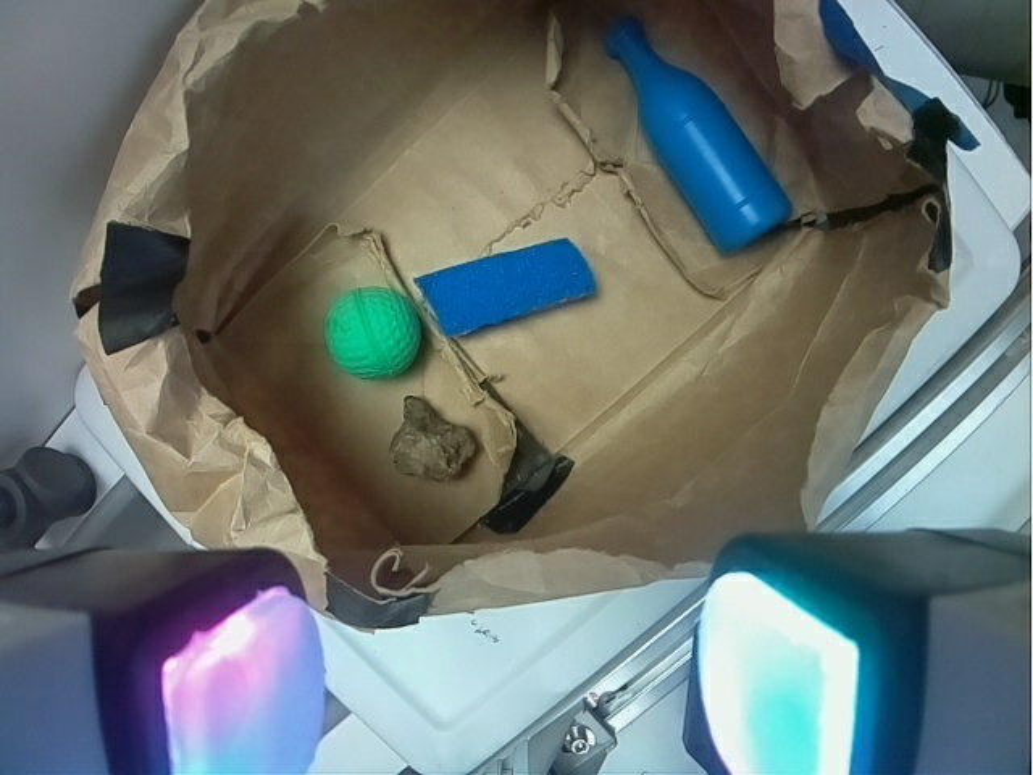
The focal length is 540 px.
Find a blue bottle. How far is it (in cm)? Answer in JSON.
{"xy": [698, 136], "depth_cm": 21.1}
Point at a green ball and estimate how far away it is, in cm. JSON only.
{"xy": [375, 331], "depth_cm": 21.3}
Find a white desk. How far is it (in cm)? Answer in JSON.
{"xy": [486, 672], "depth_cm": 26.5}
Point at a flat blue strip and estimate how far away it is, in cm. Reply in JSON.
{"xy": [506, 288], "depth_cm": 22.5}
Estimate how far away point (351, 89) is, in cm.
22.5
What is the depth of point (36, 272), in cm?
20.6
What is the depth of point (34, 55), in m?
0.15
